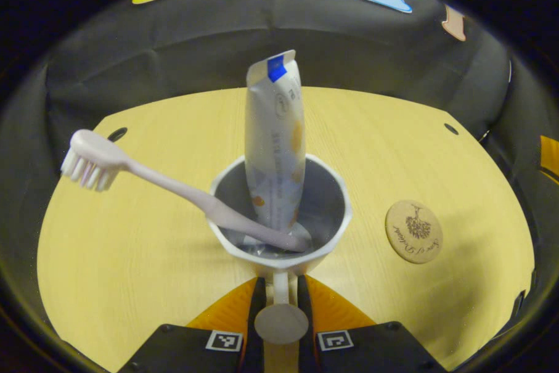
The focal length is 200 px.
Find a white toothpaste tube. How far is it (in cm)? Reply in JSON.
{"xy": [273, 100], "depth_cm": 7.9}
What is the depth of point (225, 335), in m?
0.067
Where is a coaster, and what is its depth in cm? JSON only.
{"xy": [413, 231], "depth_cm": 21.8}
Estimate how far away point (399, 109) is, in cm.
43.8
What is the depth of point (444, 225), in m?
0.227
